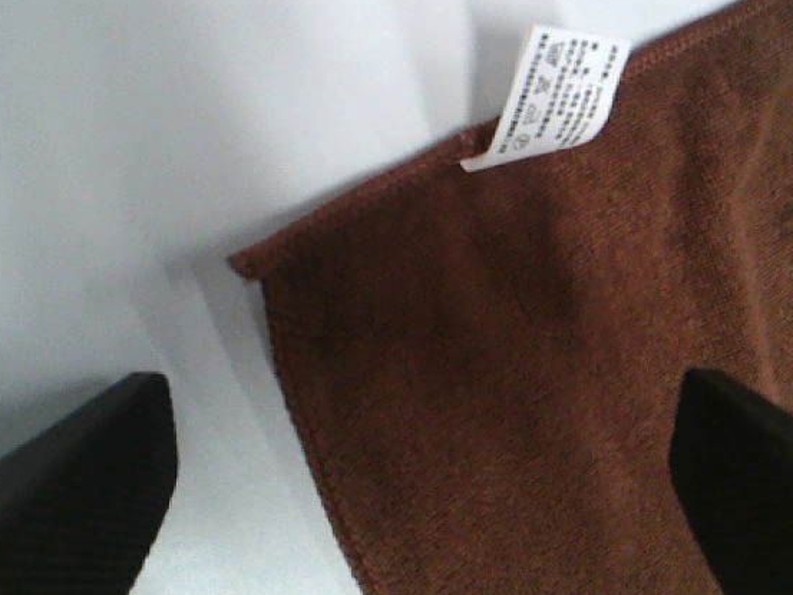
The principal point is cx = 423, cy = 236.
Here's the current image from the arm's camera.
Q1. In centimetres, what are the coordinates of the tag in a camera-aligned frame (x right, y down, z forward) whose origin is the gripper's fingertip point?
A1. (2.7, -6.0, 2.4)

